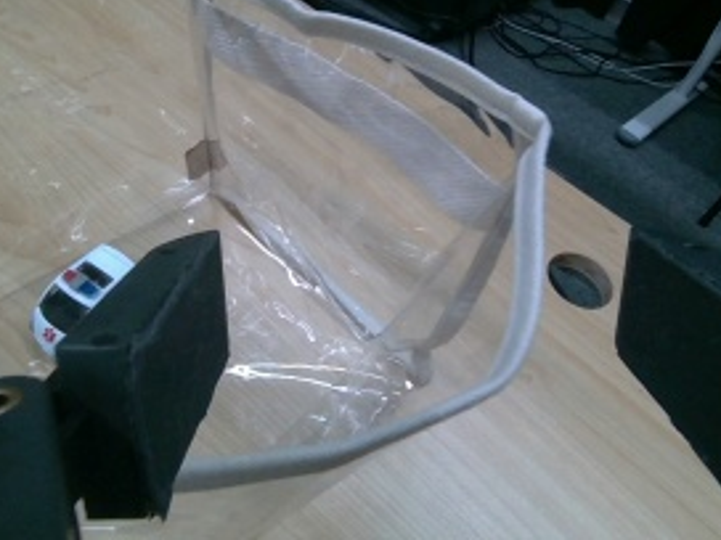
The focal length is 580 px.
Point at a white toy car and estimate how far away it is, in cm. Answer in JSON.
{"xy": [86, 281], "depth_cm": 29.7}
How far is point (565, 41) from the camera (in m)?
1.85
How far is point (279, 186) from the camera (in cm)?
41.4
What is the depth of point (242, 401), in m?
0.31
